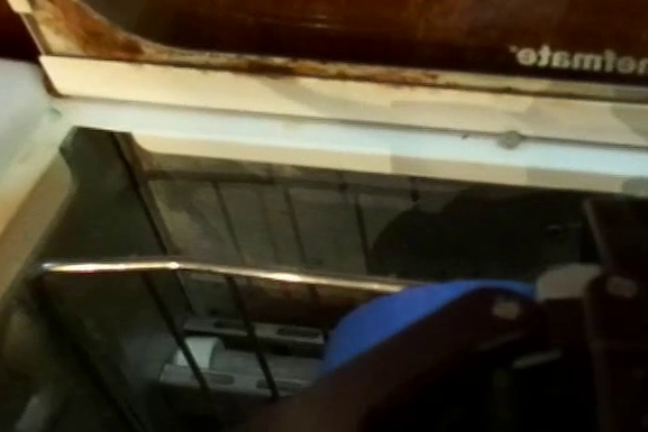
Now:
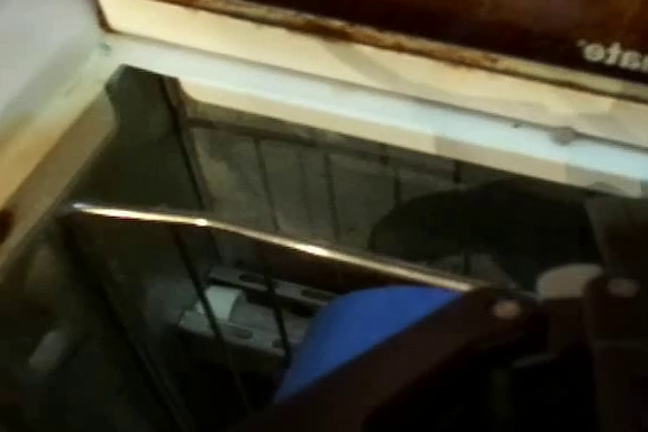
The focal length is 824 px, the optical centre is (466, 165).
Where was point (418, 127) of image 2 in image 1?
[371, 150]
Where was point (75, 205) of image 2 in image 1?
[45, 265]
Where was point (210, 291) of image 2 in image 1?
[188, 340]
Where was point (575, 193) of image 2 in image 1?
[528, 194]
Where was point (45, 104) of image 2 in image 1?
[2, 173]
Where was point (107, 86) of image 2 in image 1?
[61, 149]
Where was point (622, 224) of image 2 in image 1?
on the gripper
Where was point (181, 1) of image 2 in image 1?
[125, 58]
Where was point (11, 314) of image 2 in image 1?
out of view
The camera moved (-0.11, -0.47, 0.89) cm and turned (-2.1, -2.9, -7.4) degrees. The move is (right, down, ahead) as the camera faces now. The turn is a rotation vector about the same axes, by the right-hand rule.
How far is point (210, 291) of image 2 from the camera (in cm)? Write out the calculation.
In image 1: (188, 340)
Lens distortion: small
Corrected for the turn = (188, 340) rotated by (2.1, 2.9, 7.4) degrees = (217, 273)
Disparity in y = 273 - 291 = -18 px
Pixels from centre = 273 - 165 = 108 px
Depth = (focal length × move down - pixels from centre × move ahead) / disparity = (824 × (-0.47) - 108 × 0.89) / (-18) = (-387.28 - 96.12) / (-18) = -483.4 / (-18) = 26.9 cm
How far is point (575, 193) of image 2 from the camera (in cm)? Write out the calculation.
In image 1: (528, 194)
Lens distortion: small
Corrected for the turn = (528, 194) rotated by (2.1, 2.9, 7.4) degrees = (568, 174)
Disparity in y = 174 - 193 = -19 px
Pixels from centre = 174 - 165 = 9 px
Depth = (focal length × move down - pixels from centre × move ahead) / disparity = (824 × (-0.47) - 9 × 0.89) / (-19) = (-387.28 - 8.01) / (-19) = -395.29 / (-19) = 20.8 cm
